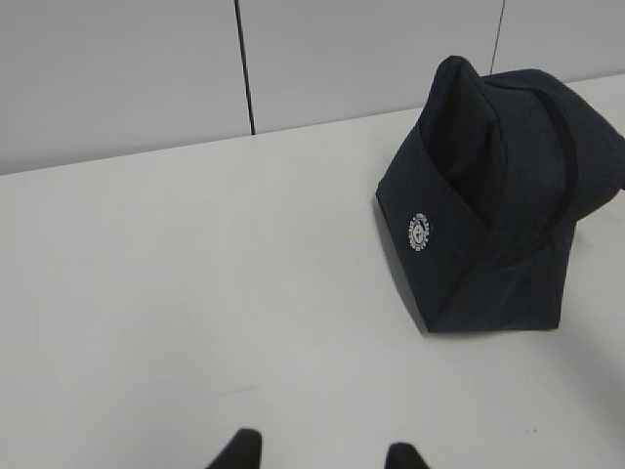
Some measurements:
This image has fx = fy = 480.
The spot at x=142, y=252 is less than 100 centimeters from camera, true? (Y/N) Y.
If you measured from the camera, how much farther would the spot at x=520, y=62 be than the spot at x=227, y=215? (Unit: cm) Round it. 20
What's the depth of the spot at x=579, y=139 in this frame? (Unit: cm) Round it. 36
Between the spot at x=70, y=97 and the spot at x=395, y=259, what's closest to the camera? spot at x=395, y=259
